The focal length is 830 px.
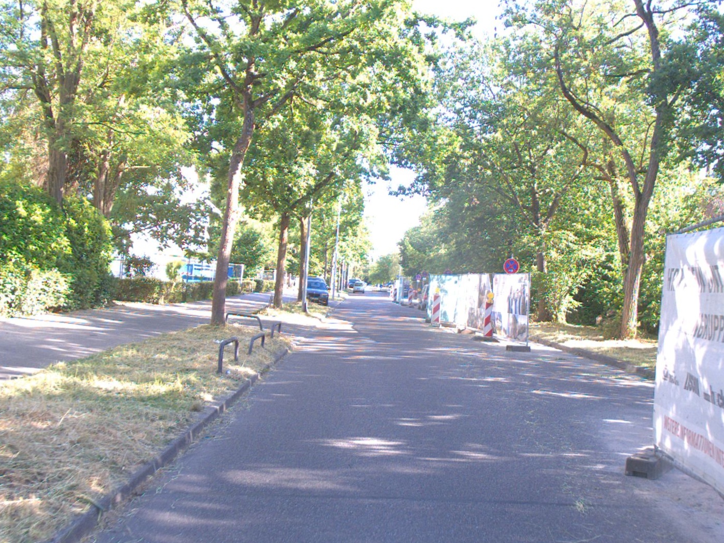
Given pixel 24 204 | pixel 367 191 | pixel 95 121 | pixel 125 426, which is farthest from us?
pixel 367 191

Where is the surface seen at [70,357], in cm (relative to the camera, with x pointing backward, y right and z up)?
(-1315, -464, -131)

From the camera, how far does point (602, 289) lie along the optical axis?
114ft

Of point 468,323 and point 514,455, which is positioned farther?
point 468,323

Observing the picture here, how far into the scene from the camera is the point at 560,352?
72.3 feet

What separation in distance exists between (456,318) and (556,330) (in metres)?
3.66

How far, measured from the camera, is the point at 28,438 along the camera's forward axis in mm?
6061

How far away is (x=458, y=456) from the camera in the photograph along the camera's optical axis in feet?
24.6

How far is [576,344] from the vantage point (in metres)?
23.5

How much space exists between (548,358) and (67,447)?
49.3ft

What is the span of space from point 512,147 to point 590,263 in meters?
10.4

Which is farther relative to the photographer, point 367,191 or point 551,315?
point 367,191

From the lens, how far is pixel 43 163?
85.5ft

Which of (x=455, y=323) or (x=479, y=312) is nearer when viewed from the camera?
(x=479, y=312)

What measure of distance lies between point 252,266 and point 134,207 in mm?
32912

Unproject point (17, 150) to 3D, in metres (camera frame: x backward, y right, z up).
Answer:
(-25.31, -10.56, 3.54)

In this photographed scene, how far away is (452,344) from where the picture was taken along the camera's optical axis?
22.0 meters

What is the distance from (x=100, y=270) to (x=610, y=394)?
17.8 metres

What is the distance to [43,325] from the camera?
58.8ft

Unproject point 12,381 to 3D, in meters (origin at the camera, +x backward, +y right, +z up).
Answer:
(-9.87, -4.19, -1.26)

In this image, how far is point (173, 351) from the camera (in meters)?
13.6

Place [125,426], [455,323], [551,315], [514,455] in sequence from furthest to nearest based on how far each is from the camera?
1. [551,315]
2. [455,323]
3. [514,455]
4. [125,426]

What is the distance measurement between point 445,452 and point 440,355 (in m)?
10.8
